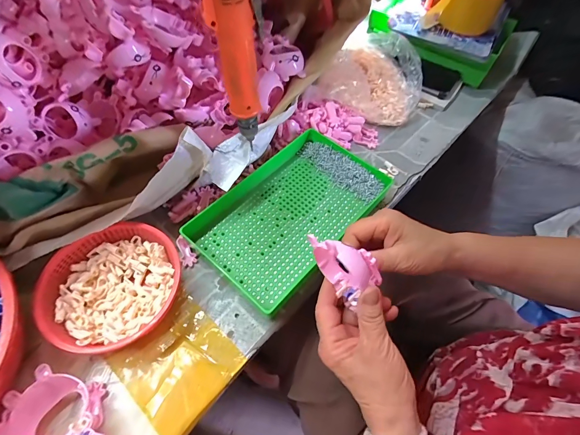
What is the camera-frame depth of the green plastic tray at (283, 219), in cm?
42.1
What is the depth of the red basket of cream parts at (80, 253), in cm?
34.8
